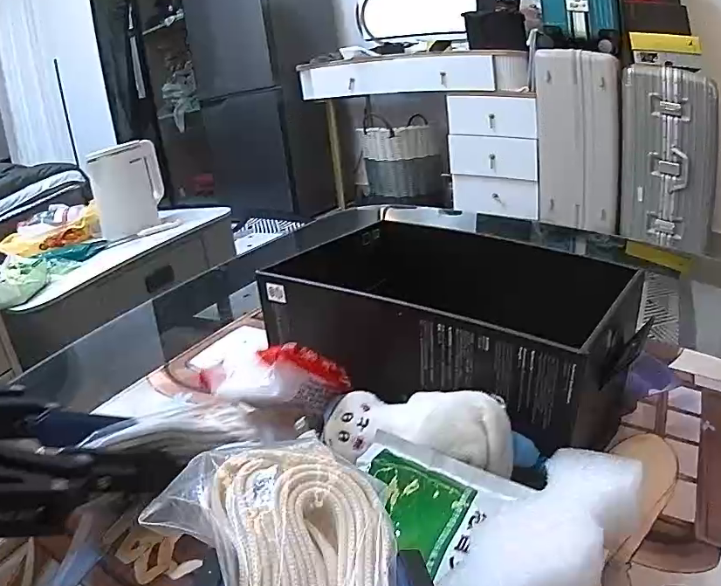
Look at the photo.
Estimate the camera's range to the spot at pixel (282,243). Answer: Close to 635 mm.
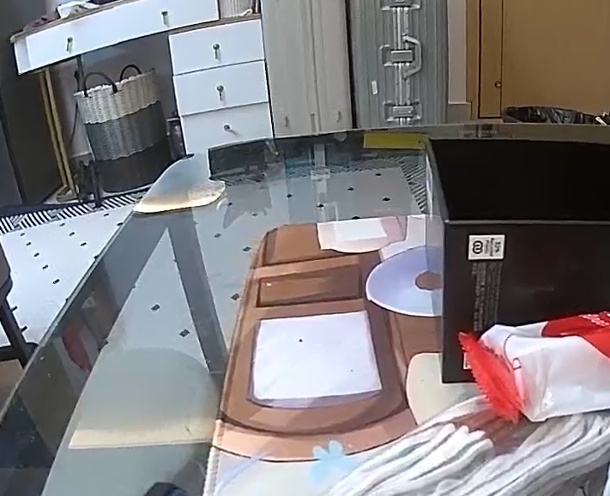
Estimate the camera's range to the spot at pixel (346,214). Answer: Close to 394 mm.
